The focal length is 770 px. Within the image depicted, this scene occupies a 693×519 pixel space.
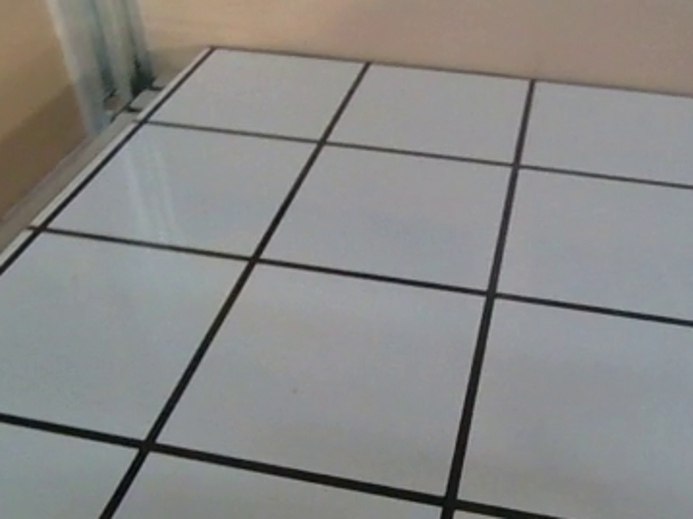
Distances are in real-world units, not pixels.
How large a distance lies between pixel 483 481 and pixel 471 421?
2.4cm

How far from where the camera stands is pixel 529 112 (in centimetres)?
41.7

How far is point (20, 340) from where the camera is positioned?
290mm

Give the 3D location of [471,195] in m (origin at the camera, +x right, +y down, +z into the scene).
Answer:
(0.059, -0.029, 0.356)

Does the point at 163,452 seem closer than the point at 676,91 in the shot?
Yes

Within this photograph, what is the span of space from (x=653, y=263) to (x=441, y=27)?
0.205 m

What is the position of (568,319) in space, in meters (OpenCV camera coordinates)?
(0.085, 0.023, 0.287)

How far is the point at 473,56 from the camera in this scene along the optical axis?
17.83 inches

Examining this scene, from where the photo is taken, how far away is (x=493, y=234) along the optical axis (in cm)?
33.2

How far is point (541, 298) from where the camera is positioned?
0.297 metres

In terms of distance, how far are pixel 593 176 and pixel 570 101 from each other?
0.078 meters

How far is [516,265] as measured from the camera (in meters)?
0.315

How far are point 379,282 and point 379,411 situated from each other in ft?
0.224

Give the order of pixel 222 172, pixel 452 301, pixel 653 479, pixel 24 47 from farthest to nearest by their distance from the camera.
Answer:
pixel 24 47
pixel 222 172
pixel 452 301
pixel 653 479

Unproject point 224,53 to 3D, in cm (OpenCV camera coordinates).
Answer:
(-7.4, -12.6, 48.8)

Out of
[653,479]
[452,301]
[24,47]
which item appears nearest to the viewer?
[653,479]

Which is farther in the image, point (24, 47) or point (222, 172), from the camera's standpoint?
point (24, 47)

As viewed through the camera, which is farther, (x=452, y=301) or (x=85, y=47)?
(x=85, y=47)

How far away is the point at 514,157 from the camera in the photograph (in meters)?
0.382

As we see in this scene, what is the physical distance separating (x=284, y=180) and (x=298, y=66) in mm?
125

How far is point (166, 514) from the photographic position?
8.93 inches

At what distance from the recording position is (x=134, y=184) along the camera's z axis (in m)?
0.373

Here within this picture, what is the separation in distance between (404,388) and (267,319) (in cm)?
6.3
